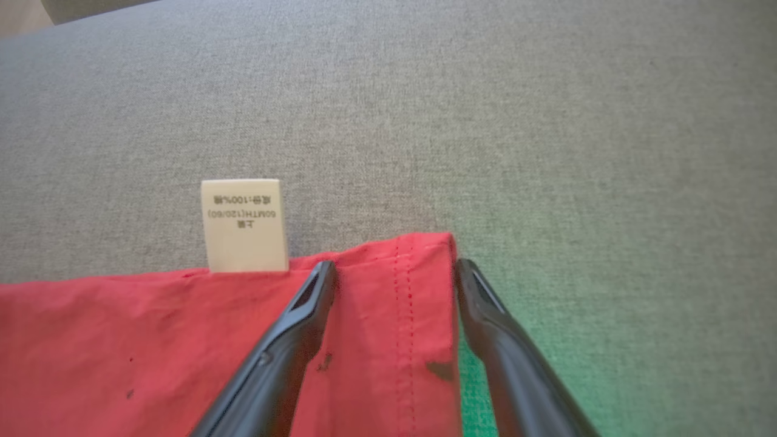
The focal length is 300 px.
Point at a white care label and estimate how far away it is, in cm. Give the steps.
Location: (241, 201)
Edges: (240, 179), (248, 270)
Span in the image = sqrt((248 - 240)^2 + (270 - 179)^2) = 91 px
Actual span: about 3.2 cm
Distance = focal length * actual span / span in the image = 300 * 3.2 / 91 = 10.5 cm
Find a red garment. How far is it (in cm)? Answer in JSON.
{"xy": [125, 346], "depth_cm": 10.5}
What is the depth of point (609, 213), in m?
0.12
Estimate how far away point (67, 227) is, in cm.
13.6
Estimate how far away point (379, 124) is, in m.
0.14
